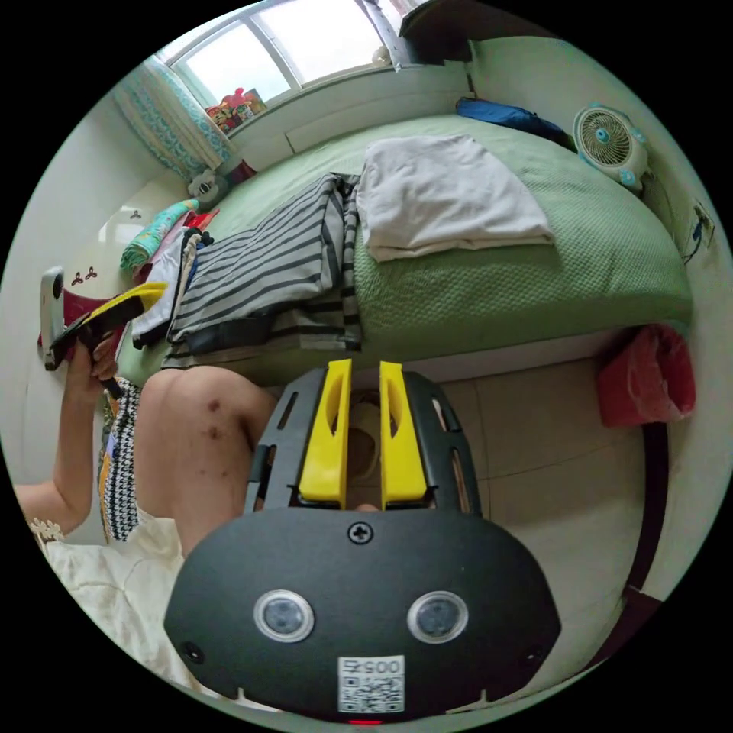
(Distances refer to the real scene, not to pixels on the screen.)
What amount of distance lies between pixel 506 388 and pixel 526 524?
424mm

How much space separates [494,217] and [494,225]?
0.015 meters

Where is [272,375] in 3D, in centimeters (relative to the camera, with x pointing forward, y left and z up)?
(37.6, 17.9, -0.9)

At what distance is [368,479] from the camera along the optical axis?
61.4cm

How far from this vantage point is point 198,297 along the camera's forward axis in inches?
15.76

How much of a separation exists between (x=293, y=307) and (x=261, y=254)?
0.549 ft

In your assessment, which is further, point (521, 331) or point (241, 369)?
point (241, 369)

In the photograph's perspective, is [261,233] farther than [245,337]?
Yes

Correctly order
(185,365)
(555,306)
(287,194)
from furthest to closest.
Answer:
(287,194), (185,365), (555,306)

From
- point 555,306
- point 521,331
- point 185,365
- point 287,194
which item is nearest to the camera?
point 555,306

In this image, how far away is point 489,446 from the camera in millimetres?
539

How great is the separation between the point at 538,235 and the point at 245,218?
791 millimetres

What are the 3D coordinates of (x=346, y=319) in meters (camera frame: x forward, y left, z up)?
(0.266, 0.029, 0.065)

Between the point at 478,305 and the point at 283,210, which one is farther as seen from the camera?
the point at 283,210

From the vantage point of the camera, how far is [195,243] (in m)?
0.475

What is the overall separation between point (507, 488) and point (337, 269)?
67.7 centimetres

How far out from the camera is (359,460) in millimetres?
597

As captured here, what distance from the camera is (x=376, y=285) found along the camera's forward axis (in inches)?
9.82

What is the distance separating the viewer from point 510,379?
577mm

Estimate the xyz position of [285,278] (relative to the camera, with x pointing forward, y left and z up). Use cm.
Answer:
(27.3, 11.9, 13.1)

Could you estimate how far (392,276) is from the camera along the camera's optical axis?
0.244 meters

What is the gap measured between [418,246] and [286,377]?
30.5cm

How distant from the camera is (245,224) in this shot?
1.663ft
